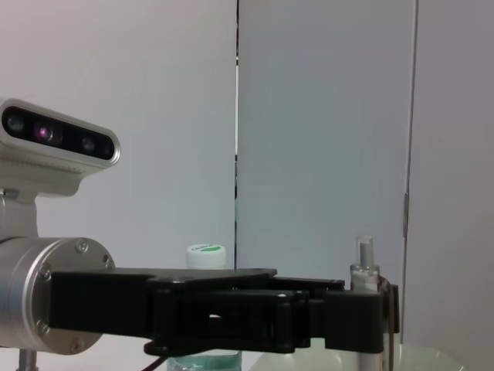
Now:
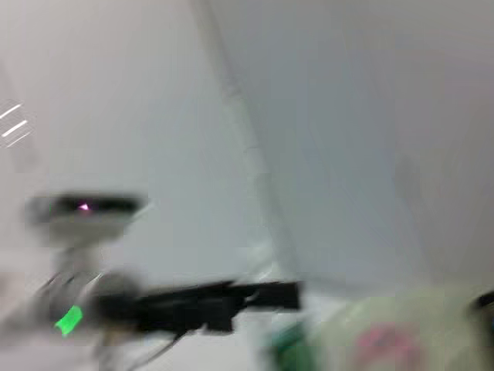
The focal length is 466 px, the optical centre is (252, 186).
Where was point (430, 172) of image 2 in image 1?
[450, 211]
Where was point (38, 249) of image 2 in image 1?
out of view
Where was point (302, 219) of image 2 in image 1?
[280, 215]
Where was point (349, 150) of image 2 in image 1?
[359, 156]
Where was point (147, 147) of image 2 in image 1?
[131, 83]
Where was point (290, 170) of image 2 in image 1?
[283, 158]
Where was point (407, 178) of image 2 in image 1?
[419, 209]
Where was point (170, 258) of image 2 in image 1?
[121, 215]
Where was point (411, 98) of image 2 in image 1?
[457, 118]
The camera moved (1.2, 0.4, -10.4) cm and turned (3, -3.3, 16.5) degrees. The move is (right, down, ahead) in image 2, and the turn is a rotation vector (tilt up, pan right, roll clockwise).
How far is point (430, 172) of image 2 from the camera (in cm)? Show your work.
In image 1: (450, 211)
Lens distortion: small
With the camera's turn undone = (450, 211) rotated by (-3, 3.3, -16.5) degrees = (485, 173)
Shift in x = 485 - 430 = 55 px
Pixels from centre = 485 - 252 = 233 px
Depth = (focal length * move right - pixels from centre * move ahead) / shift = (466 * 1.2 - 233 * (-10.4)) / 55 = (559.2 - (-2423.2)) / 55 = 2982.4 / 55 = 54.2 cm
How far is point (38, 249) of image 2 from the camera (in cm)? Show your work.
In image 1: out of view, so can't triangulate
Depth ~ 76.8 cm
